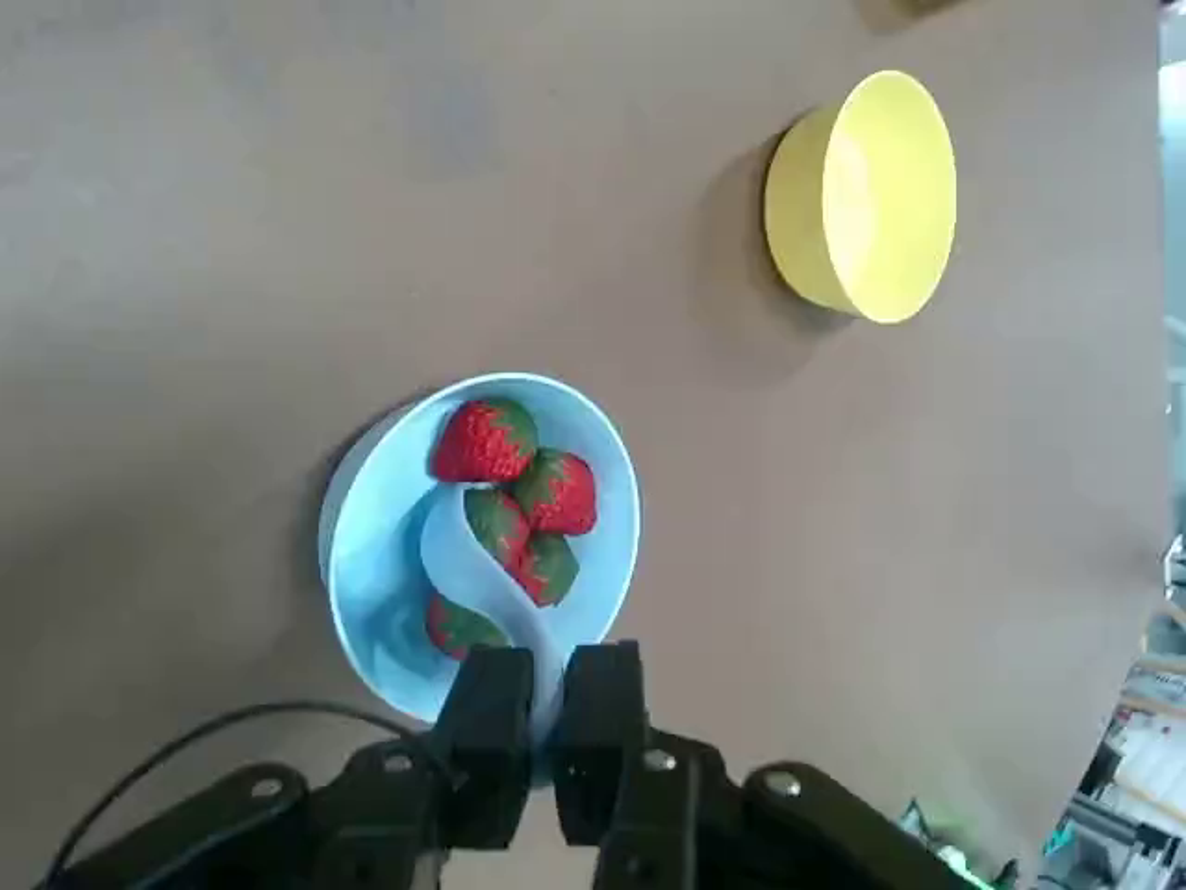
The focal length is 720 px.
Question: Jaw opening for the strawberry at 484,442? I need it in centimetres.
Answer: Roughly 3.5 cm.

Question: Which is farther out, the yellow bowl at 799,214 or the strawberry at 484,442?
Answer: the yellow bowl

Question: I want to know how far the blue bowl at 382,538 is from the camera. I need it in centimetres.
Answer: Depth: 25.4 cm.

